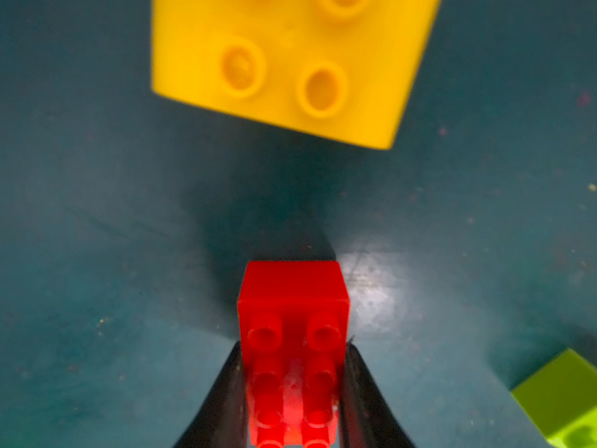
1. Give the depth of the small red brick at pixel (293, 295) relative to the camera. I need it in centimetres. No need to be exact.
About 7 centimeters.
2. Give the depth of the yellow square brick at pixel (291, 65) relative to the camera. I need it in centimetres. No need to be exact.
About 5 centimeters.
3. Give the depth of the surface at (485, 382) relative to the camera. I need it in centimetres. No need to be exact.
About 11 centimeters.
4. Give the depth of the surface at (572, 185) relative to the camera. I need it in centimetres. No need to be exact.
About 8 centimeters.
5. Give the depth of the surface at (560, 127) relative to the camera. I need it in centimetres. No need to be exact.
About 7 centimeters.
6. Give the depth of the surface at (194, 357) relative to the camera. I need it in centimetres. No need to be exact.
About 10 centimeters.
7. How much distance separates the camera from the surface at (250, 182)? I need it in centimetres. No need to be exact.
8 centimeters.
8. Along the viewing direction, how far away is the surface at (547, 304)? I need it in centimetres. No need to be exact.
It's about 10 centimeters away.
